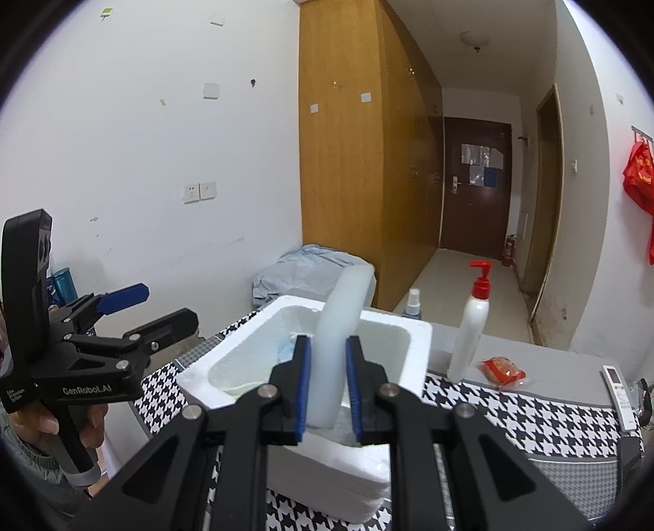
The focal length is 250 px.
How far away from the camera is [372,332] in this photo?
0.827ft

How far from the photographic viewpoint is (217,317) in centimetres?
126.5

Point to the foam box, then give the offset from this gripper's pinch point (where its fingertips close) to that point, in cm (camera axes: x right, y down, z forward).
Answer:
(413, 339), offset (7.8, 2.0, 8.8)

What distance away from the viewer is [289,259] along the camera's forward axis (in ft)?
5.19

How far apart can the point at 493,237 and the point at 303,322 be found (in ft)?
12.39

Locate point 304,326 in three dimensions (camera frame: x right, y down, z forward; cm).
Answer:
(-2.7, 5.7, 29.0)

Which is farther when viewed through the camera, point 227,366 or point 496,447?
point 227,366

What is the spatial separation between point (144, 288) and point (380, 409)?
23.8 cm

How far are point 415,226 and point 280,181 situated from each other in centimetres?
128.5

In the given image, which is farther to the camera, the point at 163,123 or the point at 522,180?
the point at 522,180

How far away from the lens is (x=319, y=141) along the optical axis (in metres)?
1.41

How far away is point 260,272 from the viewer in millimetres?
1454

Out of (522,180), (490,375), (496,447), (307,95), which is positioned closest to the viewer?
(496,447)

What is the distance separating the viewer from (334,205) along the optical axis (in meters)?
1.53

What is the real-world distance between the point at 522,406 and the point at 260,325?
410mm

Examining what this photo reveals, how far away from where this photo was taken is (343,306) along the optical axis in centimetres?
13.5

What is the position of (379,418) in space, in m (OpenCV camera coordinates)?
(0.017, 0.045, 0.071)

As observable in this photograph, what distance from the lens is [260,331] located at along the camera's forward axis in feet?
0.80
